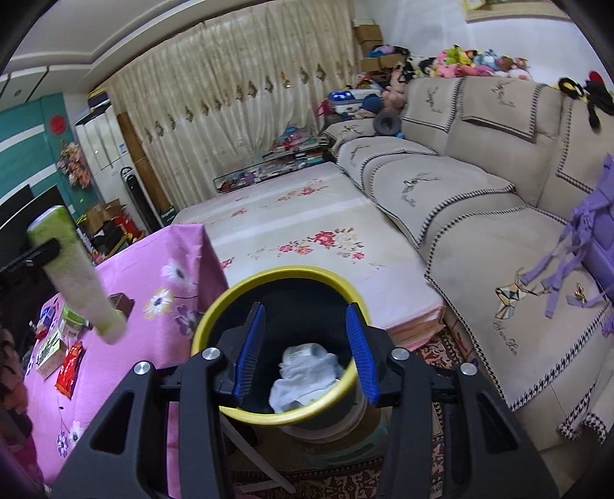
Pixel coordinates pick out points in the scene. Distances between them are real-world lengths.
As the crow flies, the point at 359,227 to the point at 438,131 is three feet.
Measured point to point, the point at 297,176 and the point at 275,121 are three feet apart.
The z-distance from the camera to the point at 297,176 is seven feet.
From the look of it, the point at 359,227 is four feet from the camera.
Looking at the point at 275,121 and the point at 438,131, the camera sits closer to the point at 438,131.
Between the point at 433,72 and the point at 221,182, the nearer to the camera turns out to be the point at 433,72.
